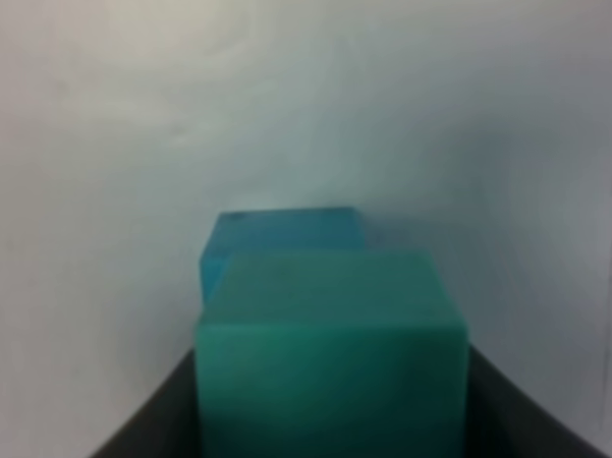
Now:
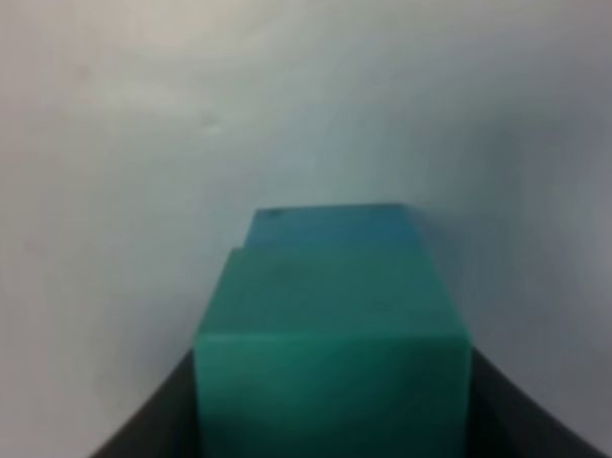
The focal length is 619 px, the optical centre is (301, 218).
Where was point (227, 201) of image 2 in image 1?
[188, 202]
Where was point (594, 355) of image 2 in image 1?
[521, 341]
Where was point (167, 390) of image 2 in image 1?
on the gripper
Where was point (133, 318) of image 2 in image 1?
[101, 310]
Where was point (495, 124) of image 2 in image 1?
[428, 133]
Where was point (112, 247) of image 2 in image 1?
[81, 245]
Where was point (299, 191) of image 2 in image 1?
[254, 194]
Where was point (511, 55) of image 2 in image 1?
[442, 72]
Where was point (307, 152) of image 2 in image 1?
[260, 158]
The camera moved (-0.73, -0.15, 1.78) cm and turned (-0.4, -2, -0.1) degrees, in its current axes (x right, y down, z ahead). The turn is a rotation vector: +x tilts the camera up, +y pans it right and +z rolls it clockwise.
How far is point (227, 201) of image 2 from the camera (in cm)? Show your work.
Match in image 1: (188, 202)
Lens distortion: small
Corrected for the turn = (188, 202) rotated by (0.4, 2, 0.1) degrees = (210, 198)
Shift in x = 210 - 227 = -17 px
Pixels from centre = 210 - 301 = -91 px
Depth = (focal length * move right - pixels from centre * move ahead) / shift = (619 * (-0.73) - (-91) * 1.78) / (-17) = (-451.87 - (-161.98)) / (-17) = -289.89 / (-17) = 17.1 cm
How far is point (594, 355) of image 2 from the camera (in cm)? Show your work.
Match in image 1: (521, 341)
Lens distortion: small
Corrected for the turn = (521, 341) rotated by (0.4, 2, 0.1) degrees = (545, 339)
Shift in x = 545 - 594 = -49 px
Pixels from centre = 545 - 301 = 244 px
Depth = (focal length * move right - pixels from centre * move ahead) / shift = (619 * (-0.73) - 244 * 1.78) / (-49) = (-451.87 - 434.32) / (-49) = -886.19 / (-49) = 18.1 cm
